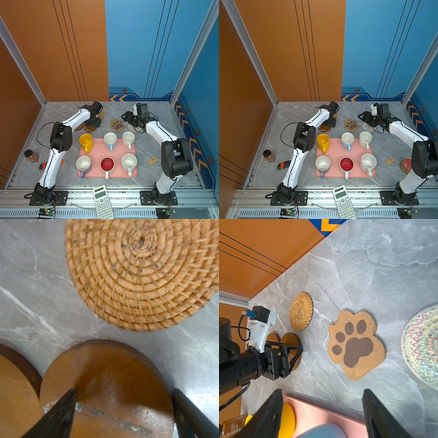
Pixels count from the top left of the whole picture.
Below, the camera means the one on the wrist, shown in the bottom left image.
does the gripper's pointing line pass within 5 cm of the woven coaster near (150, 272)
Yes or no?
No.
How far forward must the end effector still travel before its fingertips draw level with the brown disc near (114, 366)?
Looks like 5 mm.
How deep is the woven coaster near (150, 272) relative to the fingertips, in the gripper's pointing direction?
Roughly 25 mm ahead of the tips.
